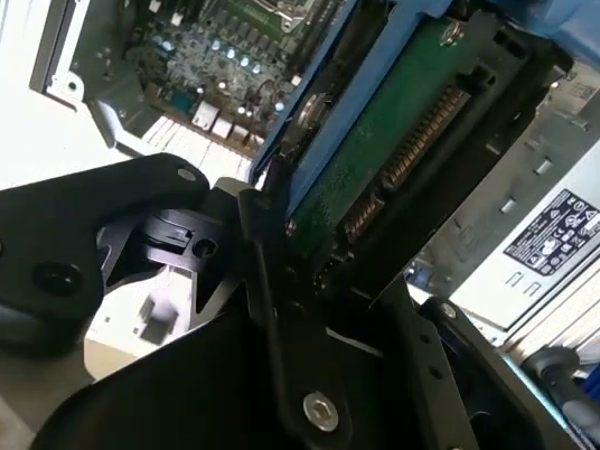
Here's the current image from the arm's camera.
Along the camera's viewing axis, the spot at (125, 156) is 31.6 cm out.
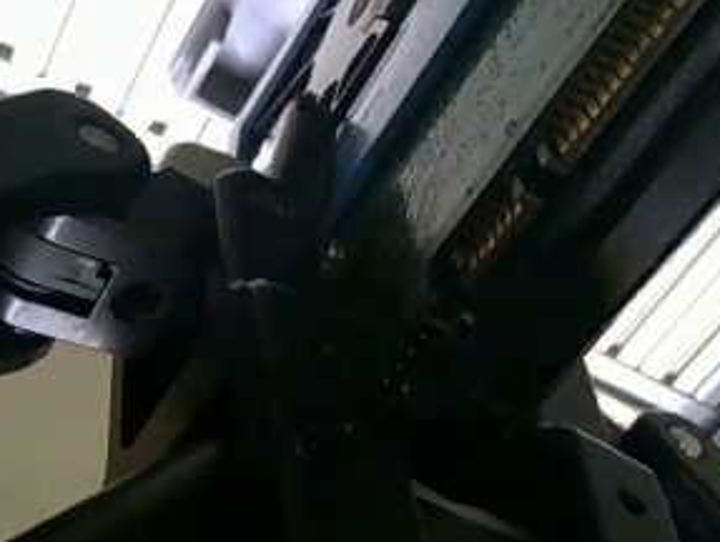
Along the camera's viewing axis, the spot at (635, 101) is 9.6 cm out.
